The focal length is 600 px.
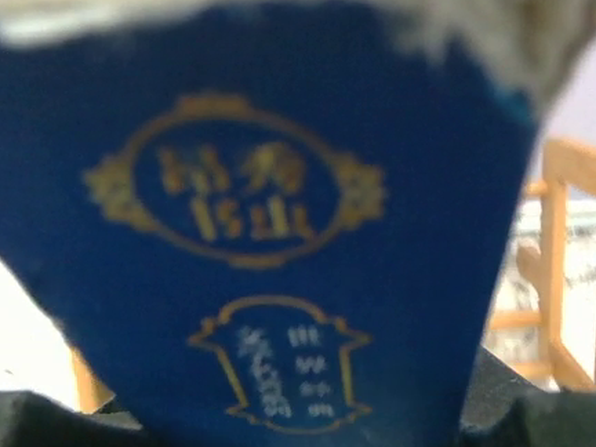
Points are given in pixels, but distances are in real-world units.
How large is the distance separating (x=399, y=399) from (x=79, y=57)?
1.77 inches

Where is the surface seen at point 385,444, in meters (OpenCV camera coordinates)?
(0.011, 0.026, 0.071)

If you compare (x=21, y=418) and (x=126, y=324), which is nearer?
(x=21, y=418)

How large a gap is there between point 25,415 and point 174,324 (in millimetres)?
21

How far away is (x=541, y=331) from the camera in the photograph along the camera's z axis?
0.513 m

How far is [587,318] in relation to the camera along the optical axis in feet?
1.789

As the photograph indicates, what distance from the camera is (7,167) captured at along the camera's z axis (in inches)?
1.83

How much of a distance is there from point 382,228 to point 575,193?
623 mm

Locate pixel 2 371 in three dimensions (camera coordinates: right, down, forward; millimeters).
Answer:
(-263, 133, 576)

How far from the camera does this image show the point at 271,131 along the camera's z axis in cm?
4.3

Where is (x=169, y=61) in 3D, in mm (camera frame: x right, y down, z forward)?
(-8, -11, 41)

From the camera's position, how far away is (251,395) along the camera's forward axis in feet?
0.210

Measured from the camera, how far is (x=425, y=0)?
0.038 metres

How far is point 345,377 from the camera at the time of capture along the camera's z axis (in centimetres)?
6.1

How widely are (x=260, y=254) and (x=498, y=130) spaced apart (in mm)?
22

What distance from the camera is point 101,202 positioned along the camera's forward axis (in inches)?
1.88

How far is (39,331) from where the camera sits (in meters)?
0.593
